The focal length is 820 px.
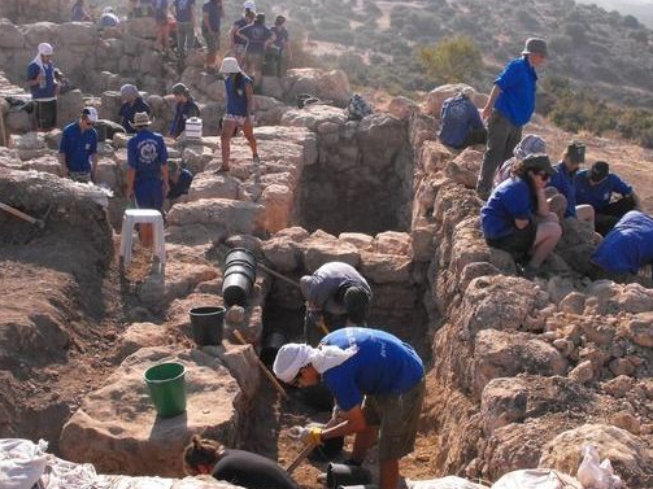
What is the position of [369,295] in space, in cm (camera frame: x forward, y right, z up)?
(726, 38, -45)

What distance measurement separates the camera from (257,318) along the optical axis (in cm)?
772

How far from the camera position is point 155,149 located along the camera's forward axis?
929 cm

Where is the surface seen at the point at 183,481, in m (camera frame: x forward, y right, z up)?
(4.32, -0.75, -1.25)

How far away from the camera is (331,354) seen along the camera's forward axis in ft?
17.7

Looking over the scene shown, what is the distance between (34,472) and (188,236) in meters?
5.17

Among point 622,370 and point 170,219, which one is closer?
point 622,370

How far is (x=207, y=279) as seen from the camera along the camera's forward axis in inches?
328

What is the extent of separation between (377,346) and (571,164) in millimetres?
3841

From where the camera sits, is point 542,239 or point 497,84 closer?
point 542,239

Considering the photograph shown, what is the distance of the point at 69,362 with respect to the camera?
6923mm

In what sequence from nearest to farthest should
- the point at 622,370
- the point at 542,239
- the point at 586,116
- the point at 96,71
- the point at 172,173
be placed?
1. the point at 622,370
2. the point at 542,239
3. the point at 172,173
4. the point at 96,71
5. the point at 586,116

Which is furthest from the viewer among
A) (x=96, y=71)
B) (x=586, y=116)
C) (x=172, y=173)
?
(x=586, y=116)

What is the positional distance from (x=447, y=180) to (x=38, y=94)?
22.0ft

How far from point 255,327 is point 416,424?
7.24 ft

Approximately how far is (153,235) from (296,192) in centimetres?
429

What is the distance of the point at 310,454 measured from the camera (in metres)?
6.72

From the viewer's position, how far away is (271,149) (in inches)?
483

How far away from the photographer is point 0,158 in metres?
10.2

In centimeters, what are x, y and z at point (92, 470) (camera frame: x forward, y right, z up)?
(442, -126, -122)

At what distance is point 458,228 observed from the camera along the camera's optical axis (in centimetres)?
814

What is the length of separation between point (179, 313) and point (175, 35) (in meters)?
12.1

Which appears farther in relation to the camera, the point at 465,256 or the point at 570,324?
the point at 465,256
